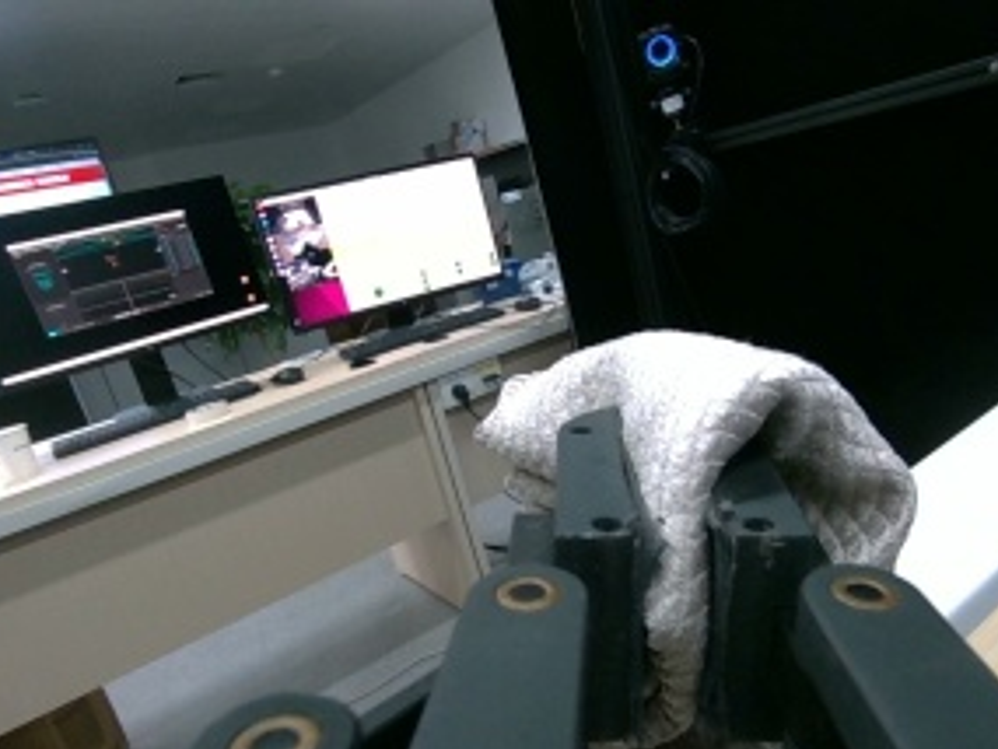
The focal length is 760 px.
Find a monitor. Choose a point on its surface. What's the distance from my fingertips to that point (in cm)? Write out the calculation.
Where the fingertips would meet: at (652, 471), depth ≈ 11.4 cm
Monitor: at (96, 278), depth ≈ 173.9 cm
Forward = object depth − fingertip depth = 173.9 − 11.4 = 162.5 cm
Right of the fingertips ≈ -114.2 cm
Down from the fingertips ≈ -33.9 cm
Distance = √(forward² + right² + down²) = √(162.5² + (-114.2)² + (-33.9)²) = 201.5 cm
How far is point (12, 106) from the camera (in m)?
5.026
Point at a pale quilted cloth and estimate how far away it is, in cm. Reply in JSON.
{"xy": [709, 393], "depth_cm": 9.3}
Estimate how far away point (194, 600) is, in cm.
158.0
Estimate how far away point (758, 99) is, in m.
1.405
